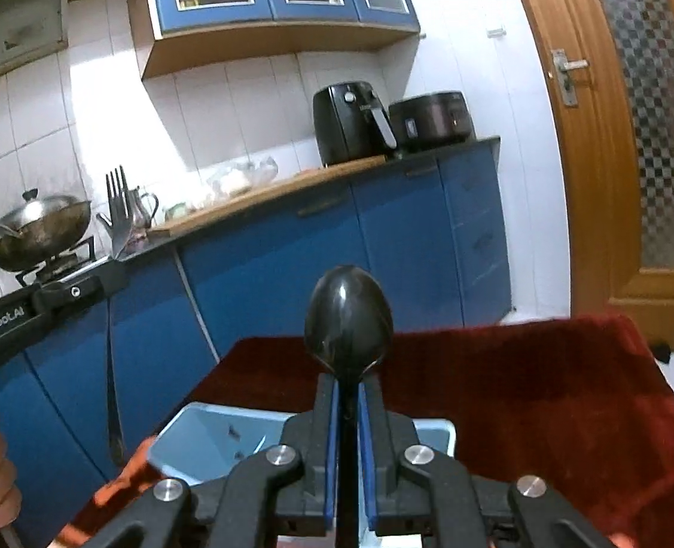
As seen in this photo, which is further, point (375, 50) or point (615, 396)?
point (375, 50)

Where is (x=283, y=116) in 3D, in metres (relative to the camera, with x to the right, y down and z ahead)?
(-0.210, -0.613, 1.326)

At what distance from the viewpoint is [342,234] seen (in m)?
0.93

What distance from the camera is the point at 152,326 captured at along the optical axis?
0.67 m

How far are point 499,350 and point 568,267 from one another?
1185mm

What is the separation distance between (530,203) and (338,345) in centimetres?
146.0

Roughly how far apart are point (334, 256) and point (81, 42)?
1.15m

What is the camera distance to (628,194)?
85.5cm

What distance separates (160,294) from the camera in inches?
26.62

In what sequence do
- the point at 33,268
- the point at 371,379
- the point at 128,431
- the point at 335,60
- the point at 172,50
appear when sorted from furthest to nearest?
1. the point at 335,60
2. the point at 172,50
3. the point at 33,268
4. the point at 128,431
5. the point at 371,379

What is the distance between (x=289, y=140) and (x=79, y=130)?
0.79m

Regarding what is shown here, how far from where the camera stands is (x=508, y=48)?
3.558 feet

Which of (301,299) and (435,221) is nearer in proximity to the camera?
(301,299)

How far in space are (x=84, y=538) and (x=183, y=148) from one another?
3.811 ft

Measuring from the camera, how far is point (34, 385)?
0.52m

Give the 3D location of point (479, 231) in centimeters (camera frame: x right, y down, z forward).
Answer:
(54.2, -16.4, 131.8)

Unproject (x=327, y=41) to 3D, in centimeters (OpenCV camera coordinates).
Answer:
(-4.2, -92.0, 124.3)

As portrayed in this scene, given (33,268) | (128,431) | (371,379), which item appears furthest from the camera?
(33,268)

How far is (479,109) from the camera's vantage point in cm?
131.0

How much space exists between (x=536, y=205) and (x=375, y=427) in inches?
58.00

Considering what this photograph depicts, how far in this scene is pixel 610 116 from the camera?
79.6cm

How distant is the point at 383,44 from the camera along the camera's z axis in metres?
1.44

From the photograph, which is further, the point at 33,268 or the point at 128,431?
the point at 33,268
